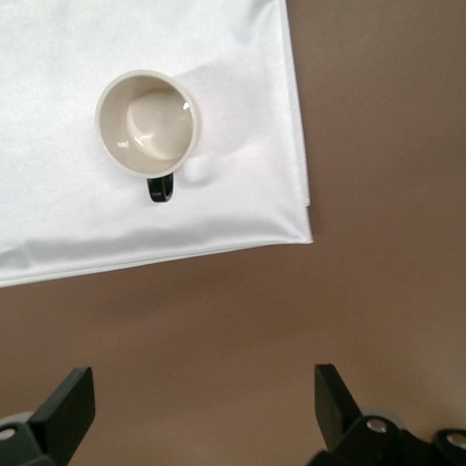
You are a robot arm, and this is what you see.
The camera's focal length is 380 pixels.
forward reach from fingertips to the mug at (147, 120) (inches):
11
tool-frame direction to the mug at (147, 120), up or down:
up
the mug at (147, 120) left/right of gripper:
left
